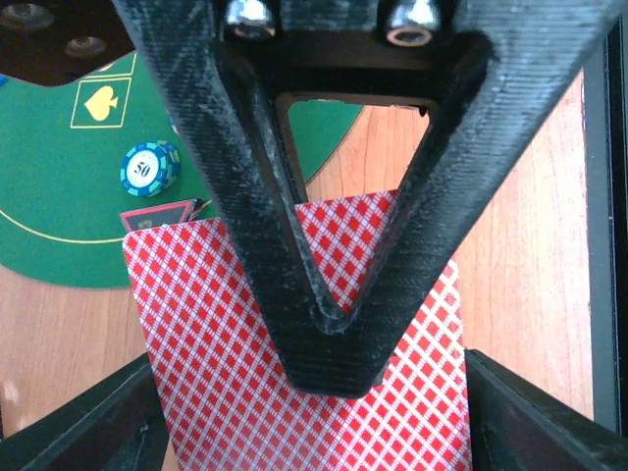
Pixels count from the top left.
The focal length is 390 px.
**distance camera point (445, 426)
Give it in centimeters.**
7.7

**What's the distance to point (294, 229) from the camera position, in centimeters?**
6.8

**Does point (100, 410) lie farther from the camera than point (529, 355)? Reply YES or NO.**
NO

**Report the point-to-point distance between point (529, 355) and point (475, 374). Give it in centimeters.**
15.7

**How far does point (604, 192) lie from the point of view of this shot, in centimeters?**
21.4

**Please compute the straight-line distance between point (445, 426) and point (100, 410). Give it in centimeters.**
6.5

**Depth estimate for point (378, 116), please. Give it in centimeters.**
24.7

